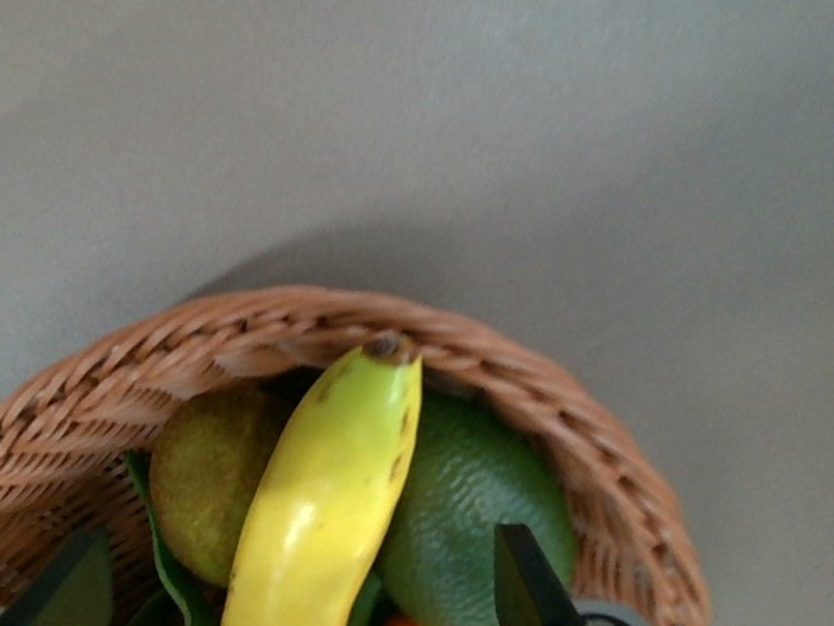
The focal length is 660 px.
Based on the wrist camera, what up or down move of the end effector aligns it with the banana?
0.4 centimeters down
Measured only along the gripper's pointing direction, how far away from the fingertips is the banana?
Around 0.9 centimeters
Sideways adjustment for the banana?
0.3 centimeters right
